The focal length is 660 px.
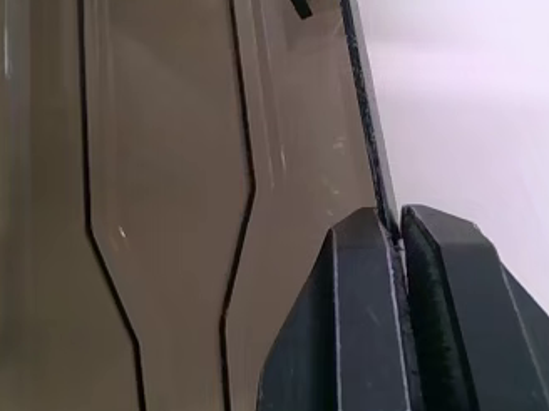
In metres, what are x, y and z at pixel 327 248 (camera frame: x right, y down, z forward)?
(0.006, 0.005, 0.081)

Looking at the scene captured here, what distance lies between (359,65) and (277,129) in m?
0.02

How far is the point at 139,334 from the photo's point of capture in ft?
0.41

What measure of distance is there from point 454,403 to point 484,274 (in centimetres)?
1.7

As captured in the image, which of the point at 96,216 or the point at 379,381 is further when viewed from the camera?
the point at 96,216

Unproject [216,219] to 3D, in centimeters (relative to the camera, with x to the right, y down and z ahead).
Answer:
(-1.1, 0.3, 12.3)

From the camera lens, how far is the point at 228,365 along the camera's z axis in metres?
0.12

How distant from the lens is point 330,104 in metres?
0.12

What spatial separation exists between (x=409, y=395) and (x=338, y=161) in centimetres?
5.7

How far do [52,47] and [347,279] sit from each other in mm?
100

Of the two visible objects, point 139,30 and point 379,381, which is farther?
point 139,30

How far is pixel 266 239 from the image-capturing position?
4.61 inches

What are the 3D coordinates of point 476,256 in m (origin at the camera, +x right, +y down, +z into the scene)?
(0.023, 0.006, 0.076)

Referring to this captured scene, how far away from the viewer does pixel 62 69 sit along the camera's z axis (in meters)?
0.14

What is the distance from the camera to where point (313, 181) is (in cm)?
11.4

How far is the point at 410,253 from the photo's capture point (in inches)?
3.21

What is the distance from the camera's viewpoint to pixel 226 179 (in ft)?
0.41

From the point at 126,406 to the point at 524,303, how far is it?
81mm

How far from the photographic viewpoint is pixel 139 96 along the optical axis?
0.14 meters

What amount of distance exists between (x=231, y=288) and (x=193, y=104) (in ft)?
0.12
